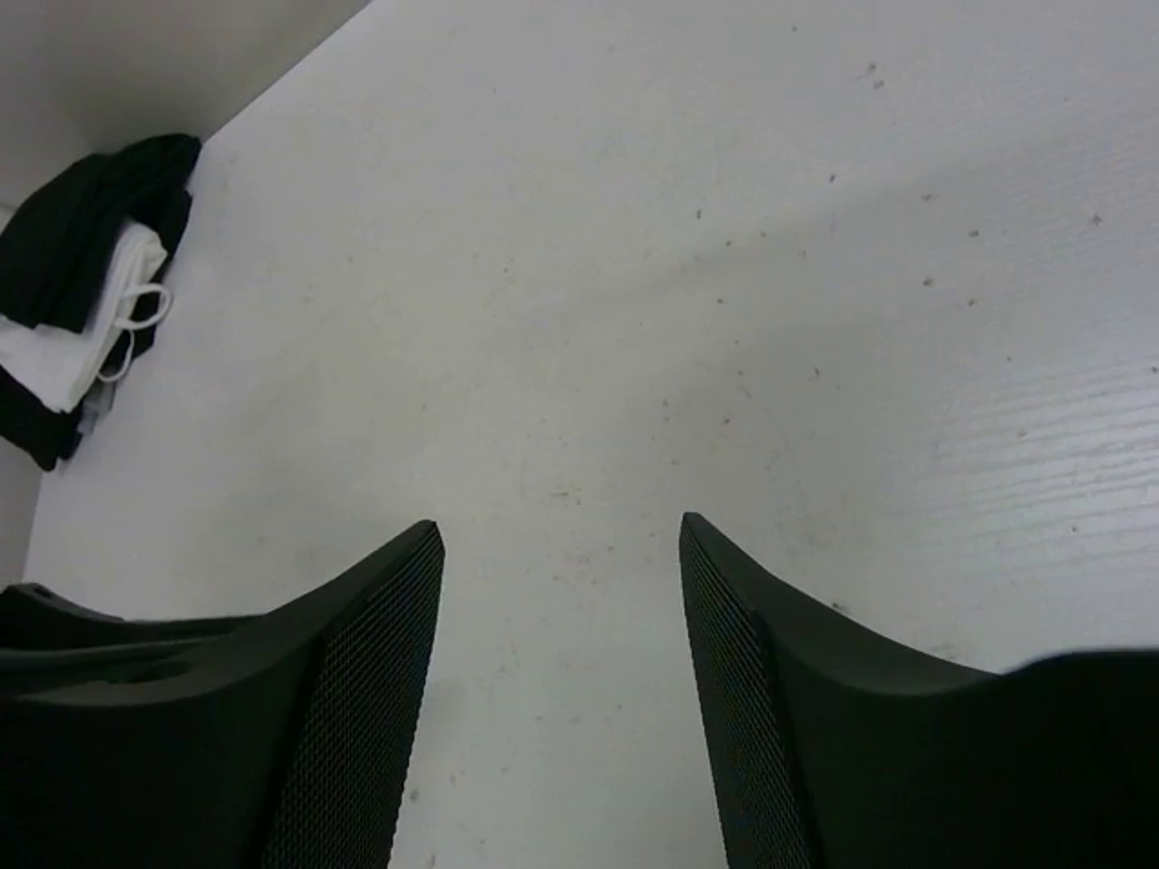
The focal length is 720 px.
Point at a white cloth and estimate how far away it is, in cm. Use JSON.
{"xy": [55, 362], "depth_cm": 57.0}
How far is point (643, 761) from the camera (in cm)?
24.6
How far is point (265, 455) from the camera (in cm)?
43.6
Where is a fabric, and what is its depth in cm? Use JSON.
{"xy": [58, 239], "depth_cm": 57.0}
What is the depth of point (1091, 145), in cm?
20.6
